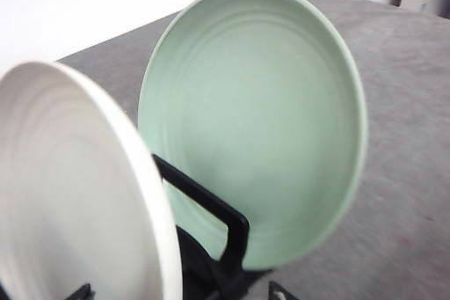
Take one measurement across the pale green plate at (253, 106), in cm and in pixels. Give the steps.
Physical size ≈ 18.7 cm
Edges: (182, 12), (342, 214)
Size in the image = √((342 − 182)² + (214 − 12)²) = 258 px
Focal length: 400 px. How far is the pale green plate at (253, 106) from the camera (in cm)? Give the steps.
Distance = focal length × physical size / size in the image = 400 × 18.7 / 258 = 29.0 cm
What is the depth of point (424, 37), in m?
0.61
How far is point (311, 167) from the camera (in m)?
0.27
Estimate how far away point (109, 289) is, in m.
0.23
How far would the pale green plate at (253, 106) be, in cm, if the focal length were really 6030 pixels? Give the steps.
Distance = focal length × physical size / size in the image = 6030 × 18.7 / 258 = 437.1 cm
